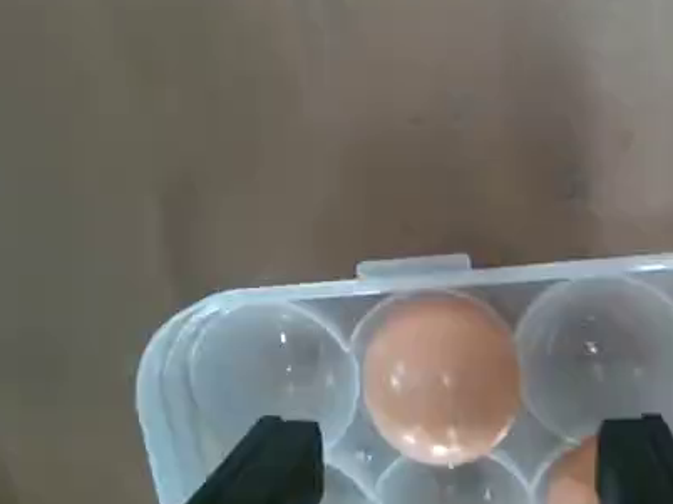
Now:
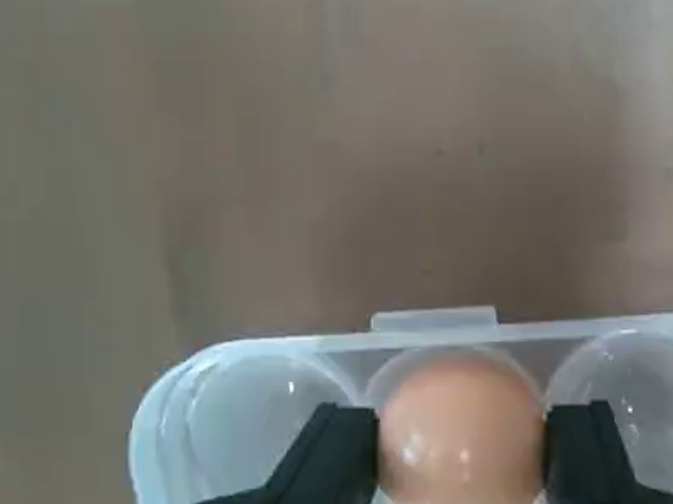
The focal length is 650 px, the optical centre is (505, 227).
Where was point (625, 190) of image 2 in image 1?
[587, 151]
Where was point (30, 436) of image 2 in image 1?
[37, 392]
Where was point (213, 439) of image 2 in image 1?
[212, 384]
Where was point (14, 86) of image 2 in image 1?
[16, 61]
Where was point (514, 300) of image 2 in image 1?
[488, 254]
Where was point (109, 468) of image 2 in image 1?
[112, 420]
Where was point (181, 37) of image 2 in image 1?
[175, 14]
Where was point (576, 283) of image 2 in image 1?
[544, 238]
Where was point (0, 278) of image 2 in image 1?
[5, 243]
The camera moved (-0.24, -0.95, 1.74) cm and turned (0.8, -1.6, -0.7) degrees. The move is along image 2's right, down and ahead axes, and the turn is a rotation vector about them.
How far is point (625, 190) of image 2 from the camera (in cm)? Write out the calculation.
In image 1: (587, 151)
Lens distortion: small
Without the rotation = (587, 151) rotated by (-0.8, 1.6, 0.7) degrees = (606, 161)
Disparity in y = 161 - 190 = -29 px
Pixels from centre = 161 - 227 = -66 px
Depth = (focal length * move down - pixels from centre * move ahead) / disparity = (650 * (-0.95) - (-66) * 1.74) / (-29) = (-617.5 - (-114.84)) / (-29) = -502.66 / (-29) = 17.3 cm
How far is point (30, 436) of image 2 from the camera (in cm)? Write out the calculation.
In image 1: (37, 392)
Lens distortion: too large to triangulate
Estimated depth ~ 20.9 cm
